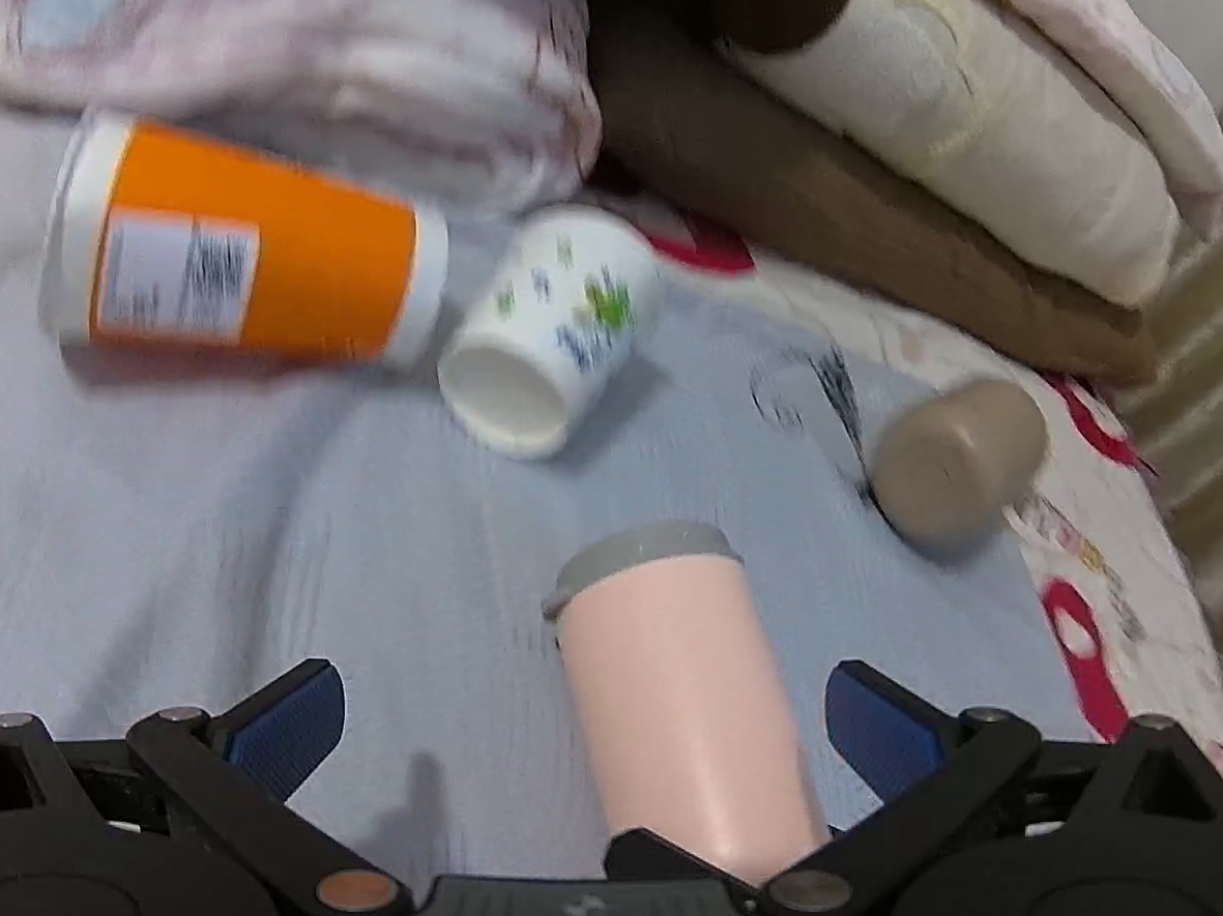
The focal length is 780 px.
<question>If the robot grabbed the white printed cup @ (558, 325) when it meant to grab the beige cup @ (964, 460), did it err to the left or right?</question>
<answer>left</answer>
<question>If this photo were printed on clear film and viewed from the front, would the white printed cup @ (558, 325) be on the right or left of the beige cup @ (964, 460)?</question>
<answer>left</answer>
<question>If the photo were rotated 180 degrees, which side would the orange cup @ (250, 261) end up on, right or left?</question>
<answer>right</answer>
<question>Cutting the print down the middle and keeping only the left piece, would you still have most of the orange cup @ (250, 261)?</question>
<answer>yes</answer>
